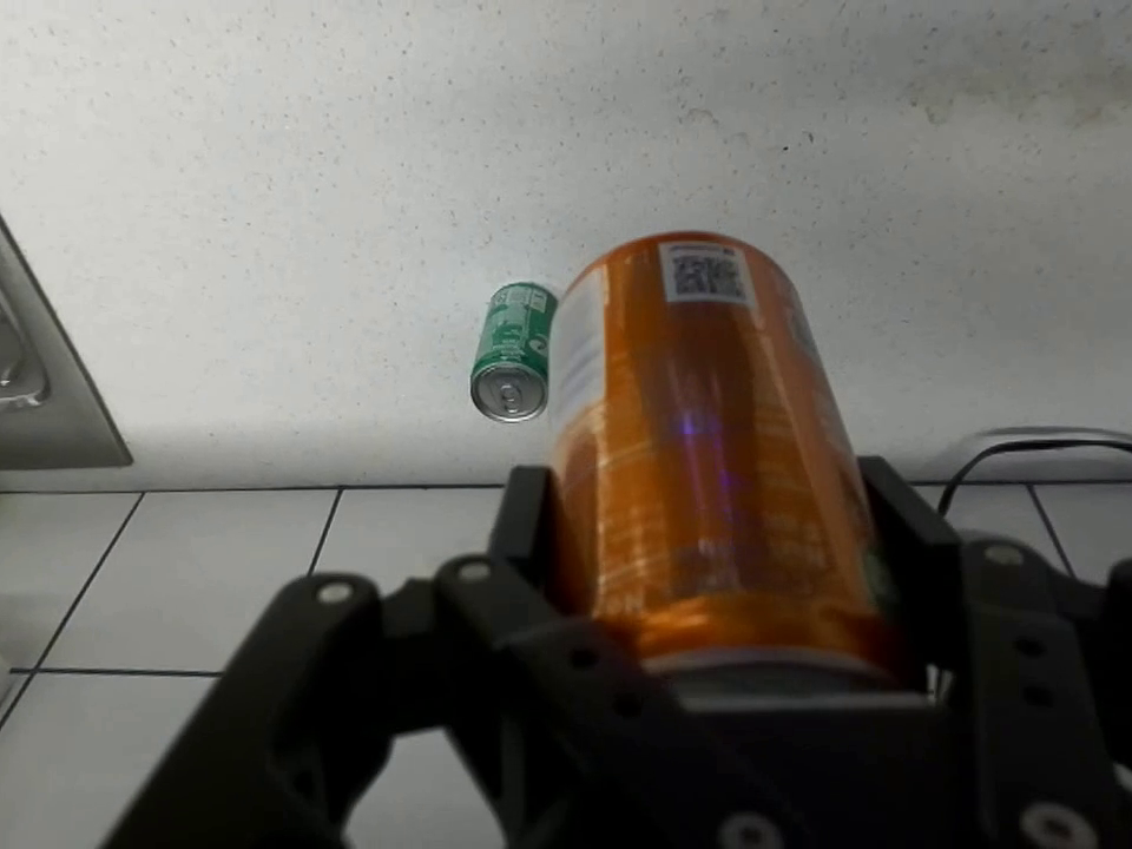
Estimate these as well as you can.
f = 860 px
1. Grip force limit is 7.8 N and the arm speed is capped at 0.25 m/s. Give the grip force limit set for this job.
7.8 N
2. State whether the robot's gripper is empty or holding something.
The gripper is holding something between its jaws.
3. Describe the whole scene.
A black gripper holds an orange can close to the camera, above a pale speckled counter. A smaller-looking green can is on the counter behind it, with a metal fixture at the left edge and a black cable at the right. White tiles with dark grout lines fill the lower part of the view.
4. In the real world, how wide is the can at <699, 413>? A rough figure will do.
0.05 metres.
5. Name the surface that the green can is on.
The pale speckled counter
